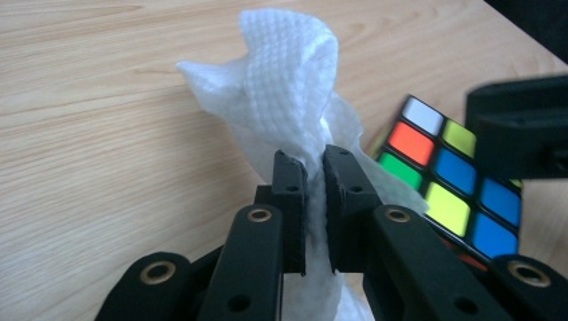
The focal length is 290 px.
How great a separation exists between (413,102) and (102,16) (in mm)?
191

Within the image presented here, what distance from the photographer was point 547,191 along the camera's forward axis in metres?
0.20

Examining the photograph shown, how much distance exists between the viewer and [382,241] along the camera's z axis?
0.06m

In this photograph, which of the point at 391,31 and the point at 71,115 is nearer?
the point at 71,115

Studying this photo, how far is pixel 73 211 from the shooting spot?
120 millimetres

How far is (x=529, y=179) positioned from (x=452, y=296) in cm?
8.2

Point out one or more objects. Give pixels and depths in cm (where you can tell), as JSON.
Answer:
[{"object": "wipe", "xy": [288, 86]}, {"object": "cube", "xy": [449, 181], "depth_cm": 10.2}]

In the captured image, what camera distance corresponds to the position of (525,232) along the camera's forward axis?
0.18 m

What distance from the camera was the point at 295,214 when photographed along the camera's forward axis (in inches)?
2.77

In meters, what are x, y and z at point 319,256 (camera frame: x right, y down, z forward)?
(0.010, 0.028, 0.084)

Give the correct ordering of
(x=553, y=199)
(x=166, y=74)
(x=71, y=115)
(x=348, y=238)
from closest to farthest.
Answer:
(x=348, y=238) < (x=71, y=115) < (x=166, y=74) < (x=553, y=199)

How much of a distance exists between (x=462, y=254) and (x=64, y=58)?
0.21 m

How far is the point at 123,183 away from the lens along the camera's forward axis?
0.13 metres

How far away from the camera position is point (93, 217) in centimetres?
12.0

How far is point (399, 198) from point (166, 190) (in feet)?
0.33

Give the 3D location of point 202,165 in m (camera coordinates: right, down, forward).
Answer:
(-0.041, 0.002, 0.145)

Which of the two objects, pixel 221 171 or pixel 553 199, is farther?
pixel 553 199

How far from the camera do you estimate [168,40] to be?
0.606 feet
